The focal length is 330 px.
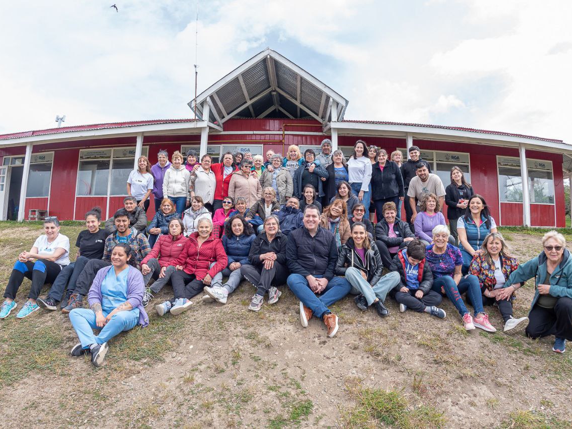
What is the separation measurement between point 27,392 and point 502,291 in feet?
16.7

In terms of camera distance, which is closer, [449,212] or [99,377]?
[99,377]

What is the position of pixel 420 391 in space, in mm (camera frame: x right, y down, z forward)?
(1198, 1569, 2869)

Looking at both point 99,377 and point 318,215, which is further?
point 318,215

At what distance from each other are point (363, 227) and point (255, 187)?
2.43 m

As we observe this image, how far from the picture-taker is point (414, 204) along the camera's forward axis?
230 inches

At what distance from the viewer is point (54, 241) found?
4.69m

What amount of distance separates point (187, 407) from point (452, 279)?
10.6ft

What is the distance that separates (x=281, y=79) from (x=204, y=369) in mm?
9349

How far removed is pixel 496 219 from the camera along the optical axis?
37.1 ft

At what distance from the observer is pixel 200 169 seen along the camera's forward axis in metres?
6.24

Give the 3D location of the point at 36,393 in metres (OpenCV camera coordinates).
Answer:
(-2.23, 1.61, 2.98)

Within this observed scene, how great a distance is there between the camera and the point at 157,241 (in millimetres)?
4828

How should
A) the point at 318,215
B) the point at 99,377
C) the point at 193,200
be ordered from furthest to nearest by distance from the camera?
the point at 193,200
the point at 318,215
the point at 99,377

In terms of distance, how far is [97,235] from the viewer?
4.77 meters

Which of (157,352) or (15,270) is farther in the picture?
(15,270)

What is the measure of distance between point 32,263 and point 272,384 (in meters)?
3.74

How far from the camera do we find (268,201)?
215 inches

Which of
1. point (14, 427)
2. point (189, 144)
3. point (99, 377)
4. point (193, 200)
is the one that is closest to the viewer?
point (14, 427)

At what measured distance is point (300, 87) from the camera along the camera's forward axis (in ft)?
33.2

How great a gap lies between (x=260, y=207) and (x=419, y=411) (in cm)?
362

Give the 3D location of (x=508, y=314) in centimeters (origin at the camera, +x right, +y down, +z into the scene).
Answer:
(267, 119, 384)

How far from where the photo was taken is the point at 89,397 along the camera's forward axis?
2.89 metres
